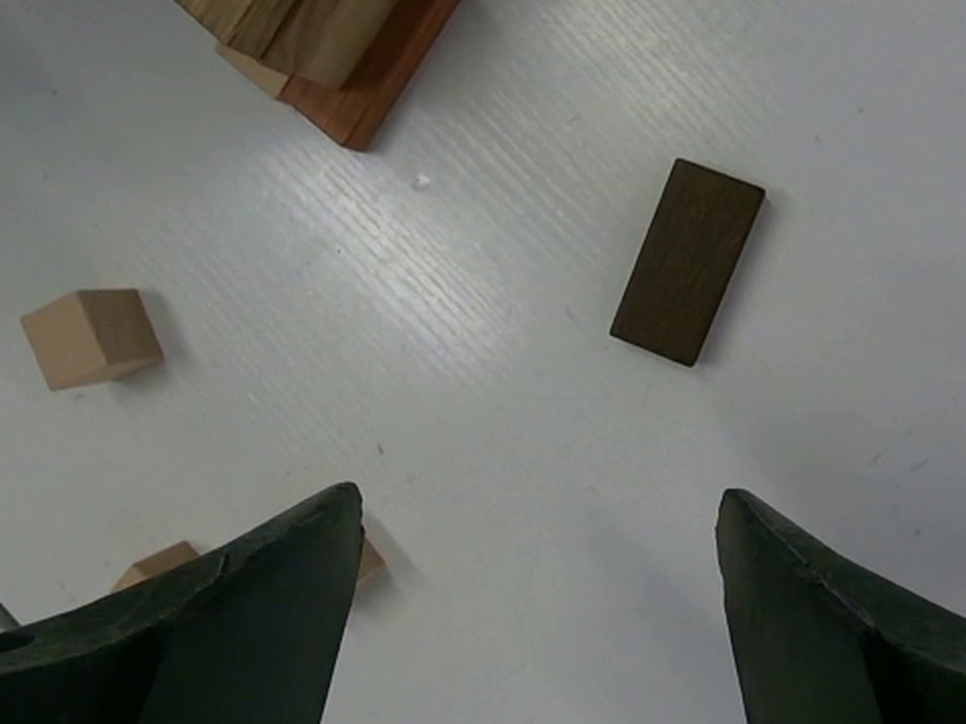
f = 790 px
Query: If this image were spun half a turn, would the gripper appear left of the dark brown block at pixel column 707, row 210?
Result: no
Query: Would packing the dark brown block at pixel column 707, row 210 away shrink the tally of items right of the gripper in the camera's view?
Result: yes
